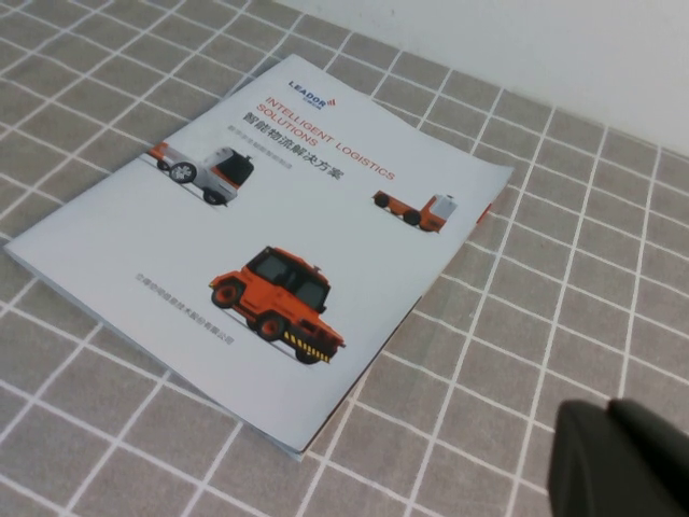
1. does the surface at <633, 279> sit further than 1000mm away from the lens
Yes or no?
No.
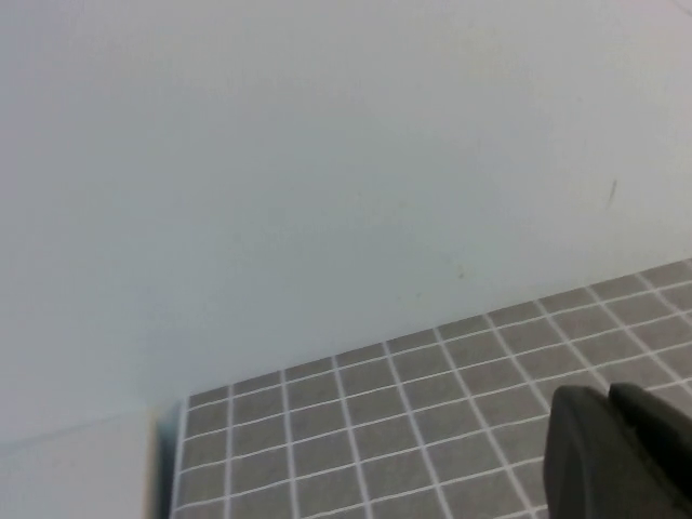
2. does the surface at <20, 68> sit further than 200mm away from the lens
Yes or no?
Yes.
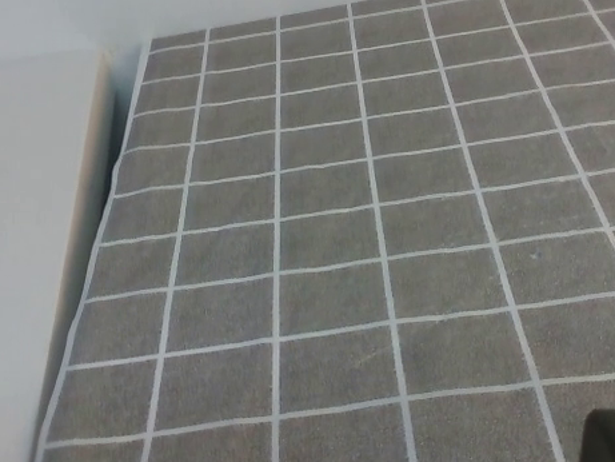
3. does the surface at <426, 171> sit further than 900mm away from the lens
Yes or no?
No.
